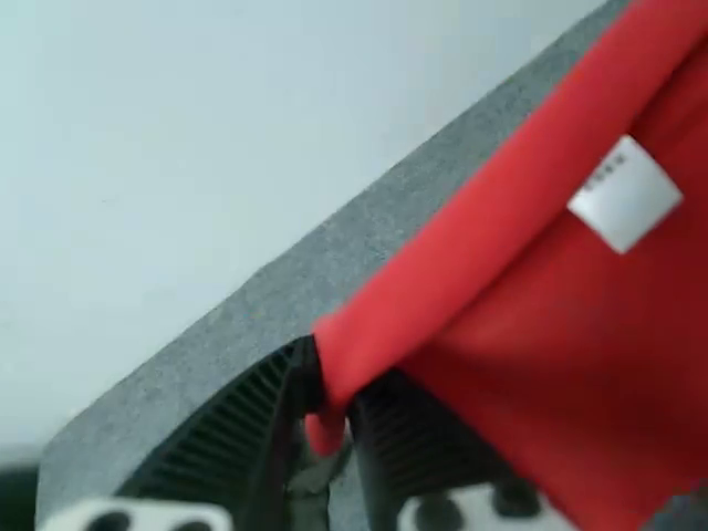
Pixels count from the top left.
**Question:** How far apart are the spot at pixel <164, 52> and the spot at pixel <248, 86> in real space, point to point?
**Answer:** 7.1 cm

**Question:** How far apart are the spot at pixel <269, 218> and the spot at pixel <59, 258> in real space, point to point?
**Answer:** 20.3 cm

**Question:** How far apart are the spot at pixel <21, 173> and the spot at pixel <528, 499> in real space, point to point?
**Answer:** 47.4 cm

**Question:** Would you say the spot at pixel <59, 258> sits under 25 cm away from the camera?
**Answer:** No

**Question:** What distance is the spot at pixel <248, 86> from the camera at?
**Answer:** 43.5 cm

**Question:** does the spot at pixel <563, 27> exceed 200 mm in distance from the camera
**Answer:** Yes

